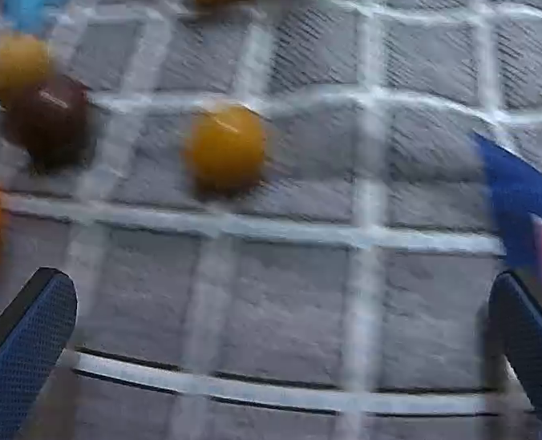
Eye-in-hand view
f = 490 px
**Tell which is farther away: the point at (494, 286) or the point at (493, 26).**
point at (493, 26)

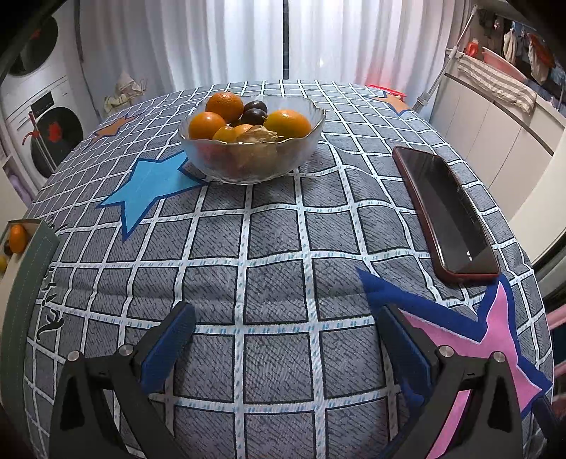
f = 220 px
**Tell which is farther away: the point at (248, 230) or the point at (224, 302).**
point at (248, 230)

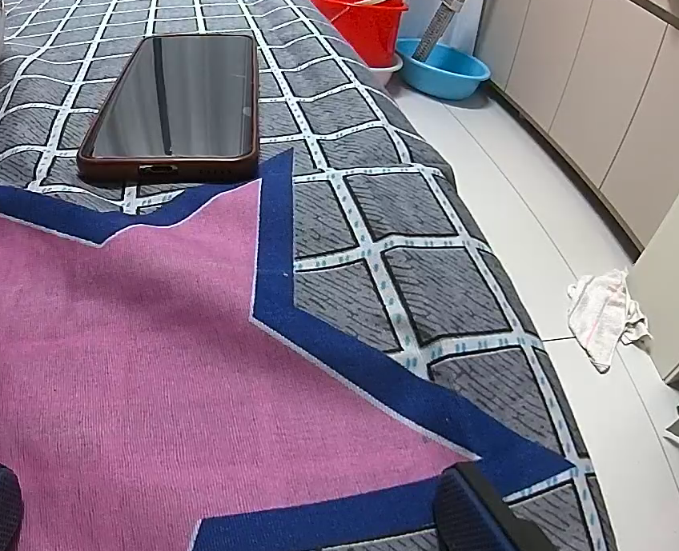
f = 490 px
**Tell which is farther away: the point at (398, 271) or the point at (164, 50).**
point at (164, 50)

